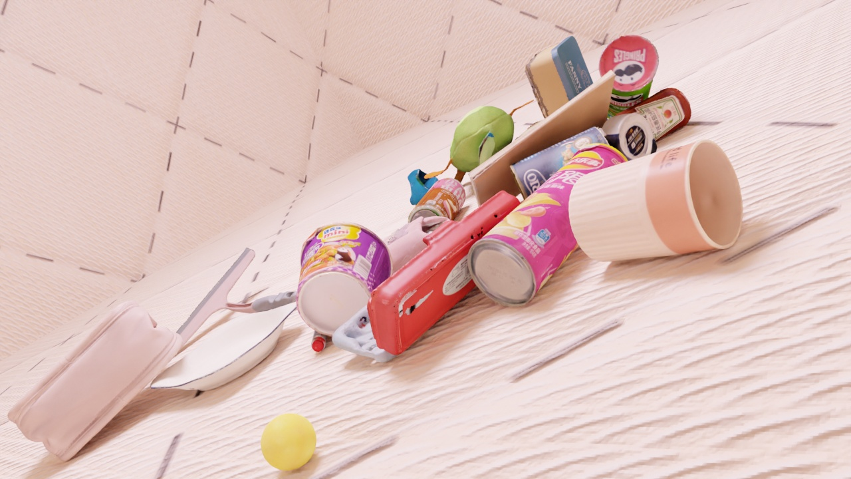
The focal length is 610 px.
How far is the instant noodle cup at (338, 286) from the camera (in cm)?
68.8
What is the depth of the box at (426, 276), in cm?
60.0
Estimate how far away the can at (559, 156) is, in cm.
71.7
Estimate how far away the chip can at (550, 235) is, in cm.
58.8
